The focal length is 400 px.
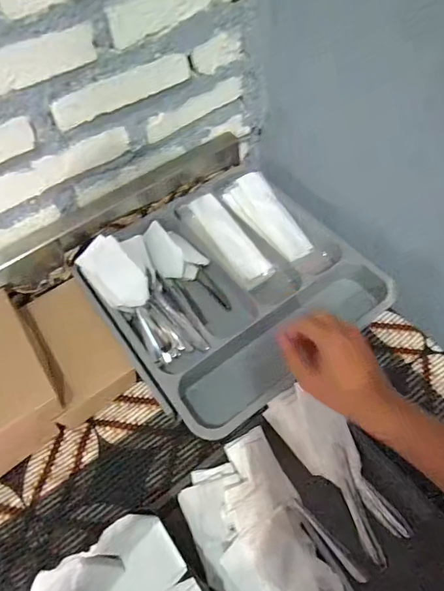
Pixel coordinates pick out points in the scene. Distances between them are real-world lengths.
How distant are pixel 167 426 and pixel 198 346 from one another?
0.365 feet

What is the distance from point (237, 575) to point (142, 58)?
0.572 meters

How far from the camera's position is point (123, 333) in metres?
0.513

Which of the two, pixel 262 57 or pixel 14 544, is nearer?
pixel 14 544

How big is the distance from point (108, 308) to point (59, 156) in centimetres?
20.6

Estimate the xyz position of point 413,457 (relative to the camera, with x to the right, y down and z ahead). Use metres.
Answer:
(0.163, 0.138, 0.338)

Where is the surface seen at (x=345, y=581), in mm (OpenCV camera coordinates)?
(120, 279, 386)

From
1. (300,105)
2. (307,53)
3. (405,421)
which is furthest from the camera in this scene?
(300,105)

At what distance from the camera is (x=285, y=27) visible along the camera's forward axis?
539 mm

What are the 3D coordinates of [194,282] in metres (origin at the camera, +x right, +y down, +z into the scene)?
(-0.041, -0.019, 0.587)

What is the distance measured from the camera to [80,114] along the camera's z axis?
48.5cm

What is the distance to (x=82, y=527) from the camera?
1.457 ft

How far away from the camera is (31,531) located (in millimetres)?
445

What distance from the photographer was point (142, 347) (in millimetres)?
507

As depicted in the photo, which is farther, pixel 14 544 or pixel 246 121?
pixel 246 121

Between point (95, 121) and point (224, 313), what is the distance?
1.004 feet

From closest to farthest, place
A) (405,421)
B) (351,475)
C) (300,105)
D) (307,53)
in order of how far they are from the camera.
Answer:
(405,421)
(351,475)
(307,53)
(300,105)

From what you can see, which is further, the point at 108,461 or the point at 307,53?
the point at 307,53

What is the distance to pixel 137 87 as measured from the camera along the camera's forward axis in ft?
1.666

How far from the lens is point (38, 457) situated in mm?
485

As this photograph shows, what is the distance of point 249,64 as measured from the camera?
592 millimetres

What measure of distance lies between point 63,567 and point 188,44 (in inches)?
23.24

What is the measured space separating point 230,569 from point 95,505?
0.585 ft
